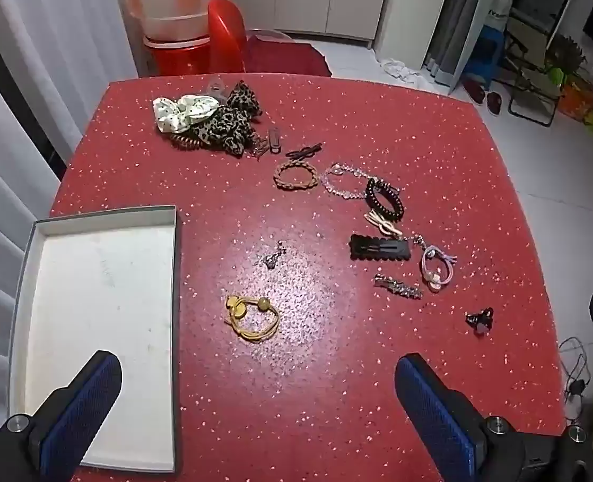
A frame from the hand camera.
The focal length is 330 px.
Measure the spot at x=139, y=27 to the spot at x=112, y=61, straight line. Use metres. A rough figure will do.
0.33 m

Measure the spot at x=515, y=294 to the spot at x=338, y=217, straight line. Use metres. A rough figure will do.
0.29 m

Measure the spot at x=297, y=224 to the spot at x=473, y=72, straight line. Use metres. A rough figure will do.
1.90 m

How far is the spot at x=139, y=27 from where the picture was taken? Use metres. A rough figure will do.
0.97 m

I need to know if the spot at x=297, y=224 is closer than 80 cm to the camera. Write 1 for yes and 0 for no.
1

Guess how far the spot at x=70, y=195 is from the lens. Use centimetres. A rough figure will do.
39 cm

